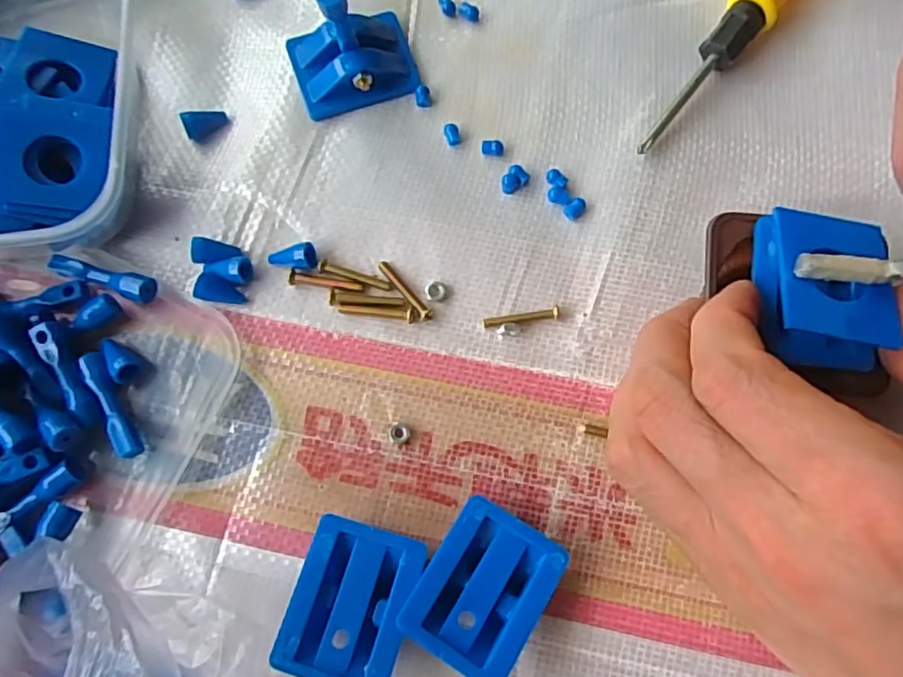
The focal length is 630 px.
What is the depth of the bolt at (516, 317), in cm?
21.5
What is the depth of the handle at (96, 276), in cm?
21.9
